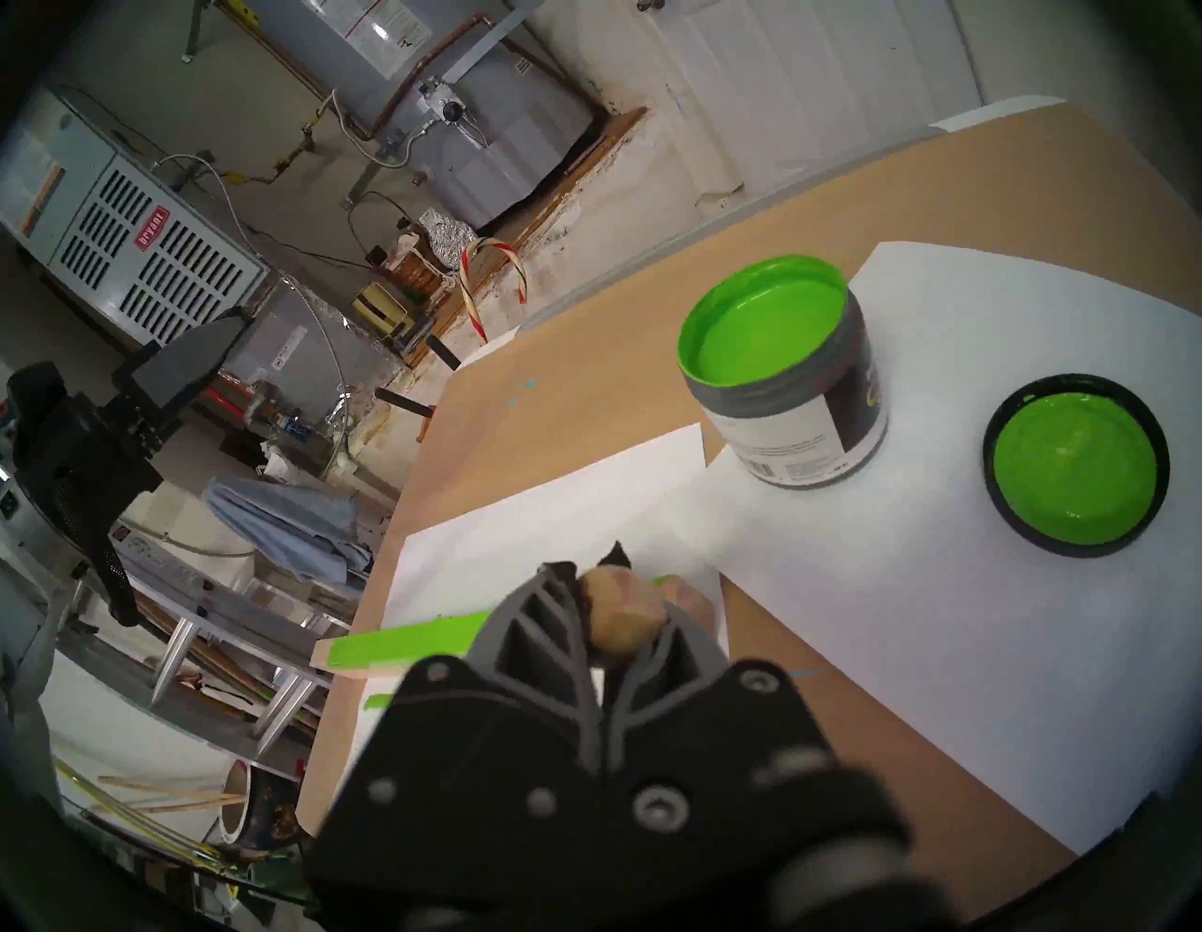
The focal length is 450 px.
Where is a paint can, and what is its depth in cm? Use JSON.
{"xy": [774, 351], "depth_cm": 16.2}
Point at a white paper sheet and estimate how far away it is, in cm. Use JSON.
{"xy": [457, 568], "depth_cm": 32.8}
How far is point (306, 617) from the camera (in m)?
1.286
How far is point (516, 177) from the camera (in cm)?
132.9
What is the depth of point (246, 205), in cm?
144.3
